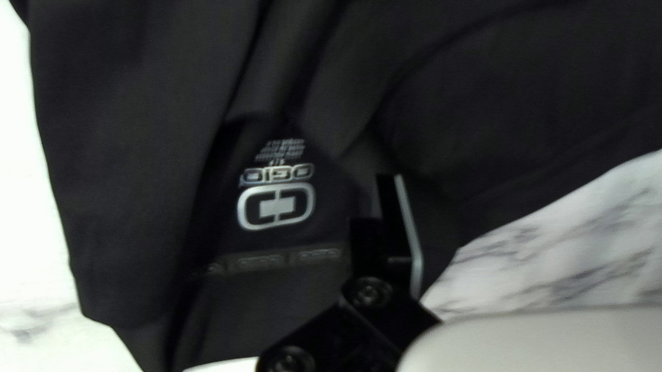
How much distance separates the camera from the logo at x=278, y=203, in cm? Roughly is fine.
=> 26 centimeters.
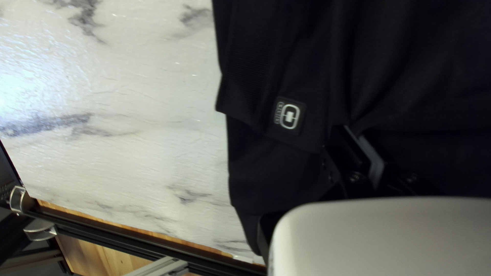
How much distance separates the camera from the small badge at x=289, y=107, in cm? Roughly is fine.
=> 18 centimeters.
